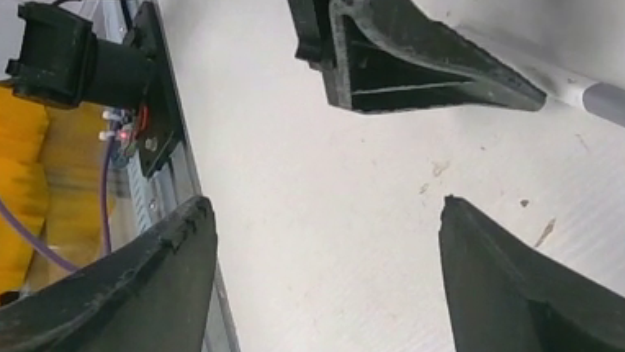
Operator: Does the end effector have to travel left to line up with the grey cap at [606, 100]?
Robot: No.
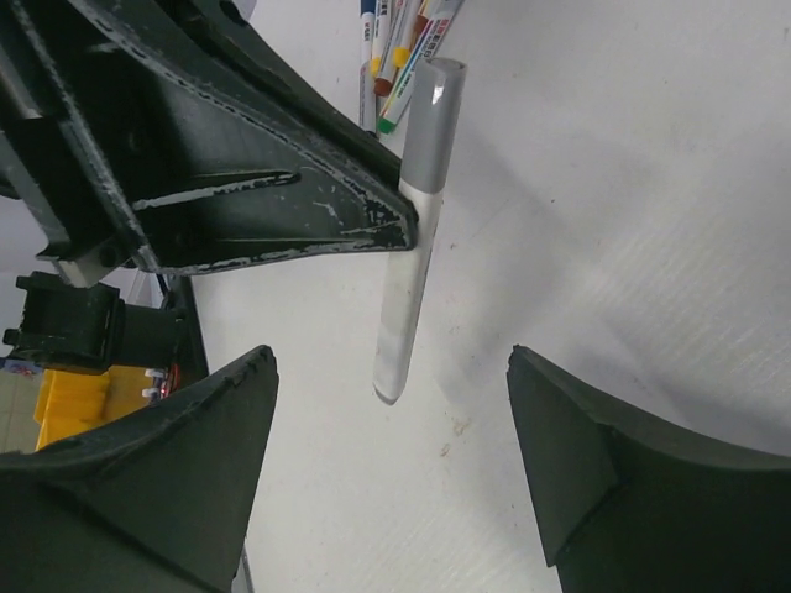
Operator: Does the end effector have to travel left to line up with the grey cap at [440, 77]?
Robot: No.
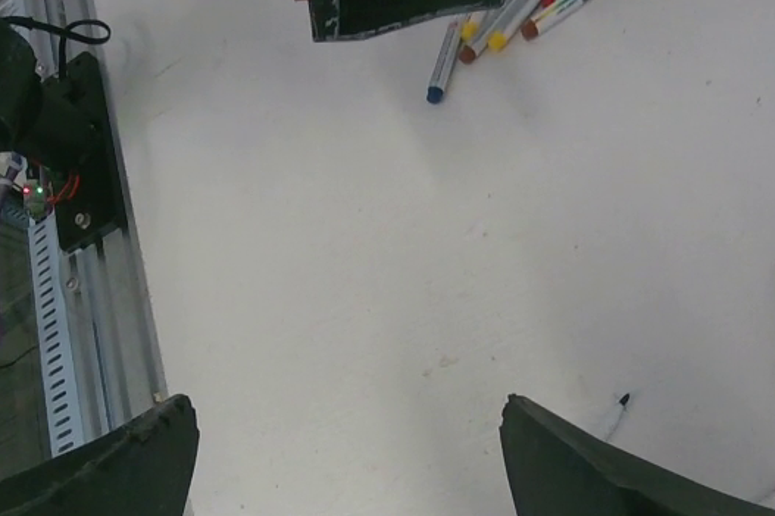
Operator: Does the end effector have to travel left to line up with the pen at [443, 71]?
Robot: No.
